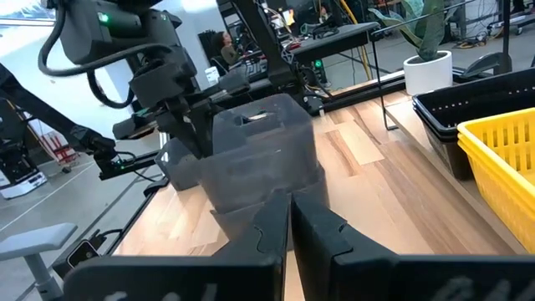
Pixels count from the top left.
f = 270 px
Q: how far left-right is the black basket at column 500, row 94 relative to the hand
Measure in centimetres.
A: right by 26.1
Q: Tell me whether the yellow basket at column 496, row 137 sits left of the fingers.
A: No
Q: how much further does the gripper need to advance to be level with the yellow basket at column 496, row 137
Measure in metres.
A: 0.124
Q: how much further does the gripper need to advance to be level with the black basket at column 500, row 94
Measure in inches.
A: 8.7
